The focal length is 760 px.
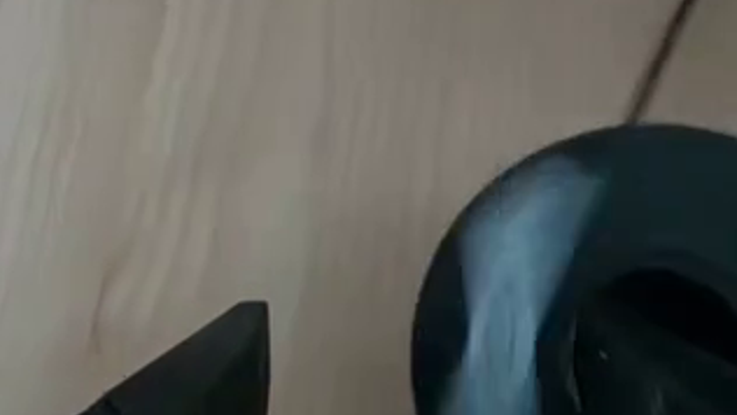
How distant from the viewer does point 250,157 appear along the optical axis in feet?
0.512

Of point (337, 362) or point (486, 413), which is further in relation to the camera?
point (337, 362)

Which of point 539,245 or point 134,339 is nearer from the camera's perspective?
point 539,245

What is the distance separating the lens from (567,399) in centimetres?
10.3

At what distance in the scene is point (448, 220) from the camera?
146 mm

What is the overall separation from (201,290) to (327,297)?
26mm

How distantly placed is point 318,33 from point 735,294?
0.097 m

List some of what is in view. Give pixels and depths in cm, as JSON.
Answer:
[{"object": "glossy round black puck", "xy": [672, 183], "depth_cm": 10.9}]

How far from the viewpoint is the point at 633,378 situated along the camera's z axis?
87mm

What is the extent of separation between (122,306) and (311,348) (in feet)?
0.132

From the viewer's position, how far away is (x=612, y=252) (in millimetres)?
106

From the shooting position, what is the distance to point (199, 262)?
15.2 centimetres

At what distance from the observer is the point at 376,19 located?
160 mm

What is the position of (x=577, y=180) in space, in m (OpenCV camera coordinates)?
(0.030, -0.004, 0.111)

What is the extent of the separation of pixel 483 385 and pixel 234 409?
3.8 cm

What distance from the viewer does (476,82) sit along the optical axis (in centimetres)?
15.3

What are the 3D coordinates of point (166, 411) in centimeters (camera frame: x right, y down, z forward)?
(-1.9, 1.9, 7.1)

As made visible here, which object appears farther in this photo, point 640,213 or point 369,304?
point 369,304
